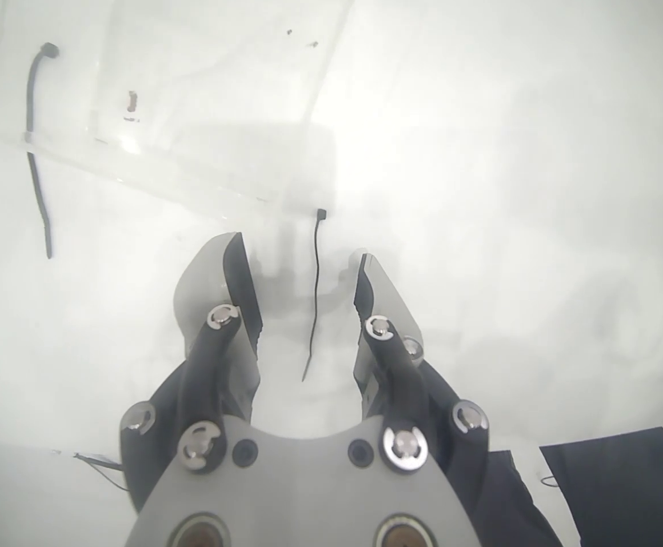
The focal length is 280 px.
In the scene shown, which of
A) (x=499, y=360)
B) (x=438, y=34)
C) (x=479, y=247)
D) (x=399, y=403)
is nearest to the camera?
(x=399, y=403)

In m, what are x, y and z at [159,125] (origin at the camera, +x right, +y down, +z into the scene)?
(-0.070, -0.061, 0.102)

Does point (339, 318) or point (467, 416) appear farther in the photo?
point (339, 318)

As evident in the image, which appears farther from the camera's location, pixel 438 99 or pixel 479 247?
pixel 479 247

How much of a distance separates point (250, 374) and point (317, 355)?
7.0cm

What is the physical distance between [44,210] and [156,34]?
0.304 ft

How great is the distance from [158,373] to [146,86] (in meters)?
0.141

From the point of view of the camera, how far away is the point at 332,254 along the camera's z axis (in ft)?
0.422

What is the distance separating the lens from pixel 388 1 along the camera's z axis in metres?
0.095

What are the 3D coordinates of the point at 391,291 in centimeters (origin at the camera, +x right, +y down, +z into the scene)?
(2.3, 0.7, 10.7)

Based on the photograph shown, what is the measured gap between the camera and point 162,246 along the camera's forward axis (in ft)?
0.393

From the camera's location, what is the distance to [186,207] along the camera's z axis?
0.115 m

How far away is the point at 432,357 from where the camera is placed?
0.509ft

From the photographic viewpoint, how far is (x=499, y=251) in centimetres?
13.5

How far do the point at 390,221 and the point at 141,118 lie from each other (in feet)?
0.374

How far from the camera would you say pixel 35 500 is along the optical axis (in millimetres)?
187

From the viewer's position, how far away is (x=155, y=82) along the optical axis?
0.316 ft
